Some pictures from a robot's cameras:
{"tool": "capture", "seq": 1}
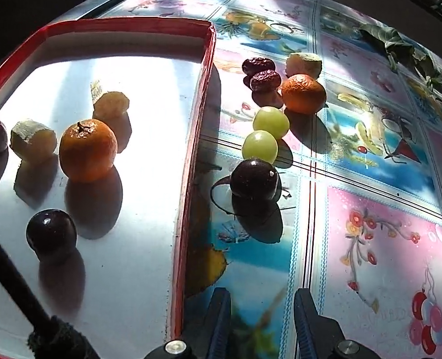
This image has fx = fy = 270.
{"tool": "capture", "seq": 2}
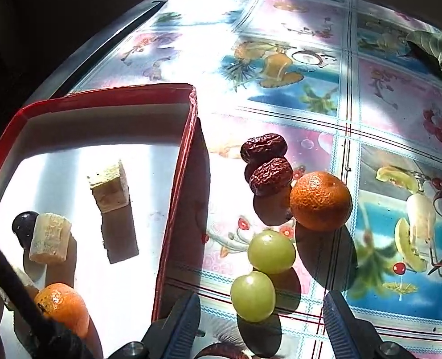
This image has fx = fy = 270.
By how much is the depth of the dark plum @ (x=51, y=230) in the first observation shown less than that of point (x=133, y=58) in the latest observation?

19.2 cm

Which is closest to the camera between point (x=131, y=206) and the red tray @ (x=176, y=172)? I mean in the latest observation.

the red tray @ (x=176, y=172)

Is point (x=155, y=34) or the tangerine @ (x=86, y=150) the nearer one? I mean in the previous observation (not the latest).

the tangerine @ (x=86, y=150)

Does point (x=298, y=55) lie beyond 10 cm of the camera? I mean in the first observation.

yep

